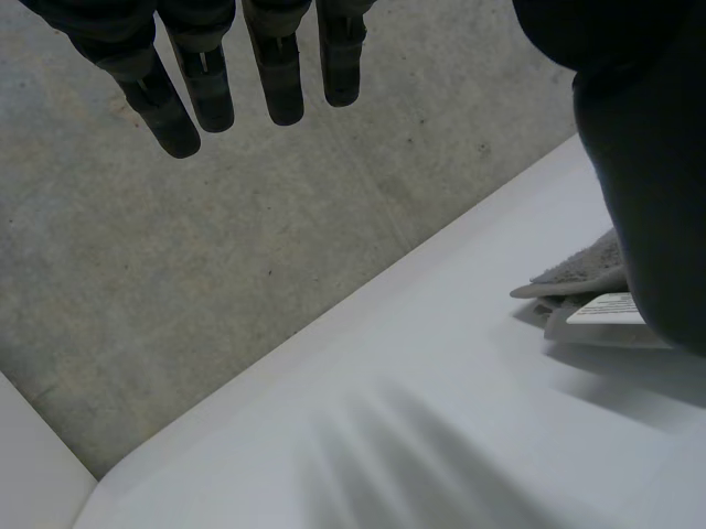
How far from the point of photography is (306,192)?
665mm

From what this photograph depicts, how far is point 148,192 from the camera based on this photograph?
603 millimetres

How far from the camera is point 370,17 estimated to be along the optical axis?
2.237 ft

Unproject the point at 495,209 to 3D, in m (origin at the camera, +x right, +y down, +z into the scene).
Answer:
(0.210, -0.087, 0.642)

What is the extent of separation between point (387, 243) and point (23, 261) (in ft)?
1.675

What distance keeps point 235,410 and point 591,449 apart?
0.415m

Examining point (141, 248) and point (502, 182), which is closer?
point (141, 248)

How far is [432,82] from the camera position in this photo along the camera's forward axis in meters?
0.717

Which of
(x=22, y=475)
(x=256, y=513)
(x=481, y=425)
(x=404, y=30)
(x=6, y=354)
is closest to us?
(x=481, y=425)

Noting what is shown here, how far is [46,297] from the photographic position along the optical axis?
574 millimetres

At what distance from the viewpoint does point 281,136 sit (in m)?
0.651

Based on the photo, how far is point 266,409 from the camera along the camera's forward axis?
1.496 feet

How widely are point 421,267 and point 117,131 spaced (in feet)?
1.495

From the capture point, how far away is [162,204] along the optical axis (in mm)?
609

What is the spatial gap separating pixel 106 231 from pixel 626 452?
2.054ft

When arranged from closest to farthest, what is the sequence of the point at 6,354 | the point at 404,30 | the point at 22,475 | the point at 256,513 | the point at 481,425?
the point at 481,425 → the point at 256,513 → the point at 22,475 → the point at 6,354 → the point at 404,30

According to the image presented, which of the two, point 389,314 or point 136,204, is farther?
point 136,204

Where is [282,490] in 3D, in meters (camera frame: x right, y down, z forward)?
(-0.050, 0.158, 0.305)

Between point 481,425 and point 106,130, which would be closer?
point 481,425

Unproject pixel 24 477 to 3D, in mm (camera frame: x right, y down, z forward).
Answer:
(-359, 229, 469)

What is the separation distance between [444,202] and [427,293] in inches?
11.54

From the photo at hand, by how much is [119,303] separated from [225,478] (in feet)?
1.111

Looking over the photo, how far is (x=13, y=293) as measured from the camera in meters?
0.564
